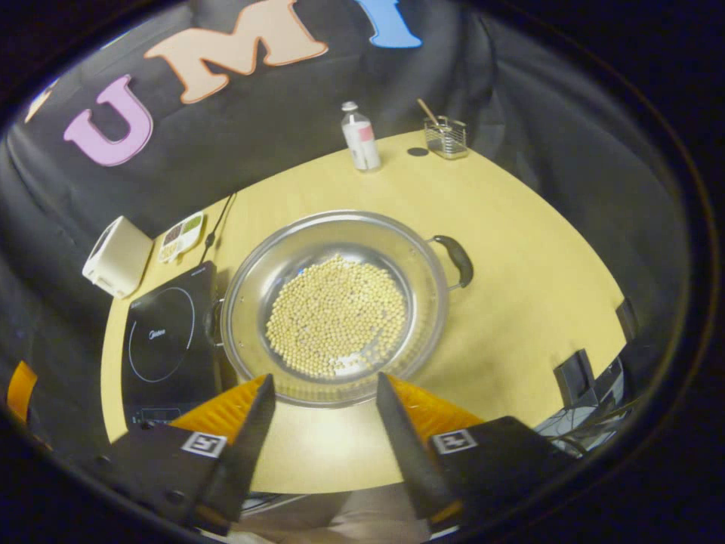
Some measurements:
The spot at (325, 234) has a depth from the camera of 0.352 m.
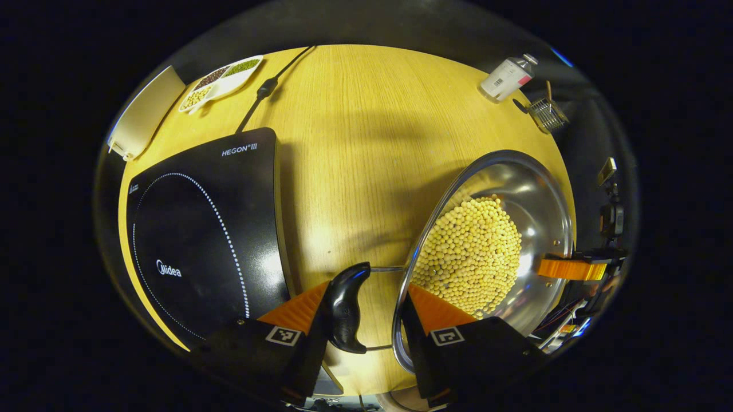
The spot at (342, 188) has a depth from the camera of 0.166 m.
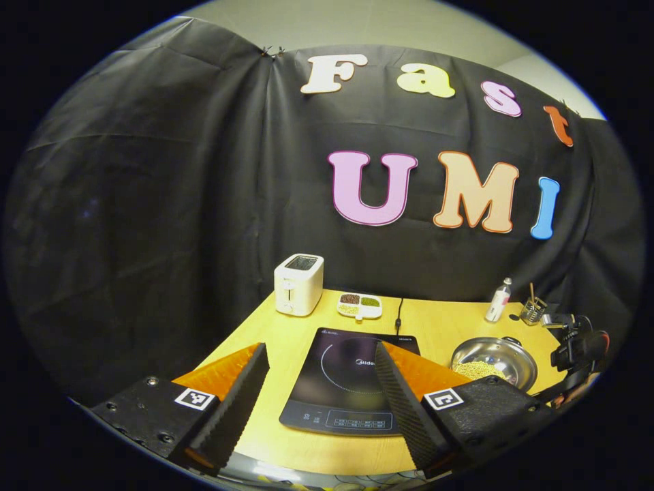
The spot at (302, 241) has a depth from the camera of 0.845 m.
